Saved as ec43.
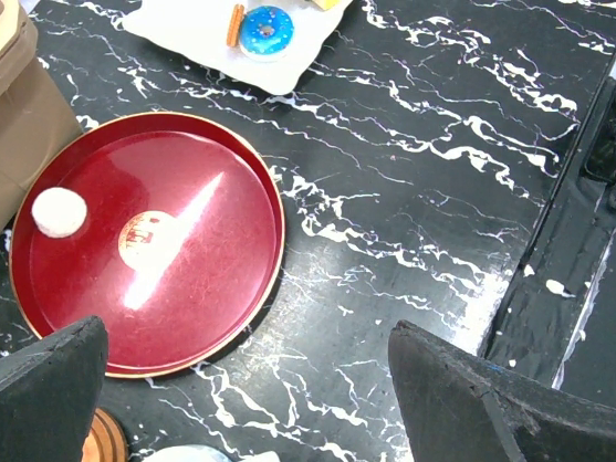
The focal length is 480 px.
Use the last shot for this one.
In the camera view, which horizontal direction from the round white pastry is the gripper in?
right
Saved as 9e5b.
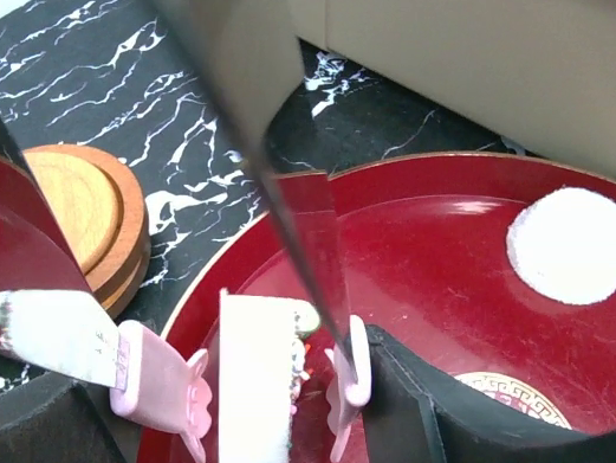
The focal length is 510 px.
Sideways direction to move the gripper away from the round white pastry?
left
